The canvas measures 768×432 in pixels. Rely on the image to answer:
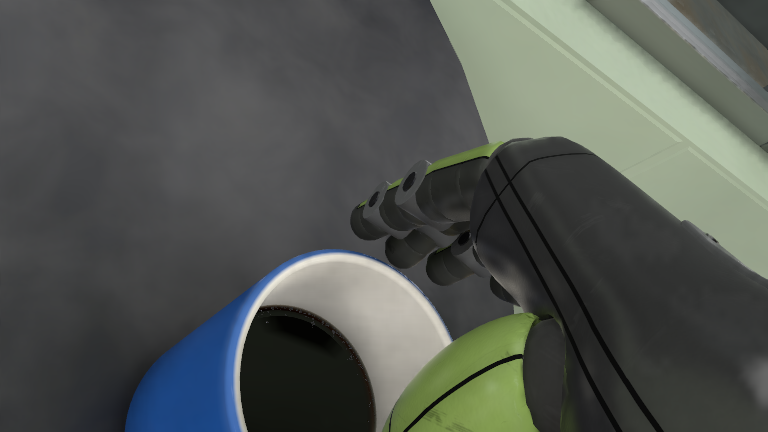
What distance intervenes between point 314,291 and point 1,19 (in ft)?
0.570

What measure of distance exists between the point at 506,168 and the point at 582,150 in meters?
0.016

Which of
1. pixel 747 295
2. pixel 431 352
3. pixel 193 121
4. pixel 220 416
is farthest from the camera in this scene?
pixel 193 121

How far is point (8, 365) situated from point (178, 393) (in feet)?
0.239

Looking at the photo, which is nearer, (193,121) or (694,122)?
(193,121)

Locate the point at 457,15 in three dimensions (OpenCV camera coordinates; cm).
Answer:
(7.1, -19.3, 61.2)

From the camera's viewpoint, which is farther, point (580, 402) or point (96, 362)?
point (96, 362)

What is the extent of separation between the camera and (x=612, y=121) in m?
0.703

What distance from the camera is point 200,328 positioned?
19.9cm

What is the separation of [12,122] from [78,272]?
6.4 cm

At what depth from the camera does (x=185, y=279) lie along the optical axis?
260 mm

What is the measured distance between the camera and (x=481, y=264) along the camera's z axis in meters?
0.215

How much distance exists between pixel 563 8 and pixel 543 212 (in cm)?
60.1

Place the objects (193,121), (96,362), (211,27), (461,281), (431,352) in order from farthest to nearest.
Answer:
1. (461,281)
2. (211,27)
3. (193,121)
4. (96,362)
5. (431,352)

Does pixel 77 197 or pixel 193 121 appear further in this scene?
pixel 193 121

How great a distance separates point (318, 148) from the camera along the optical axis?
331 mm

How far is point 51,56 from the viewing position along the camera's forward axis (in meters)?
0.263

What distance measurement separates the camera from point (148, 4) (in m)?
0.303

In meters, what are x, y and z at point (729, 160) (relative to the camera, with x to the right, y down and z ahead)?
(0.414, -0.066, 0.761)

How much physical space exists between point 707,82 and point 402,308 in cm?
70.0

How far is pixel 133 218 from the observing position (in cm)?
25.7

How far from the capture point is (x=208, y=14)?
32.2 centimetres

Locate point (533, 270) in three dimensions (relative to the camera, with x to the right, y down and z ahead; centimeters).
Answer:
(2.5, 0.9, 10.8)
